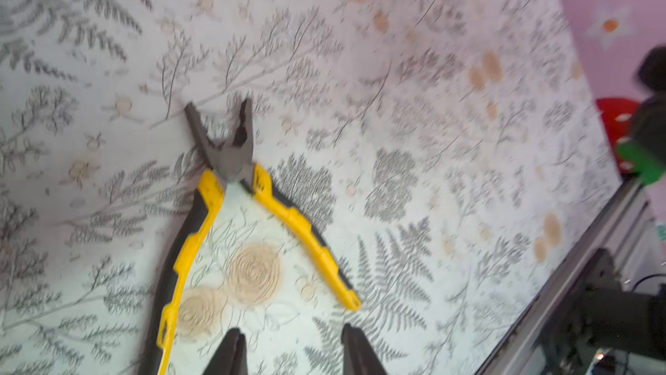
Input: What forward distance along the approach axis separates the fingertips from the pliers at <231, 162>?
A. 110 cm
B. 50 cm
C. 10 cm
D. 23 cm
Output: C
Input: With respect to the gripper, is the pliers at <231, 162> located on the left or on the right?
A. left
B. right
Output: A
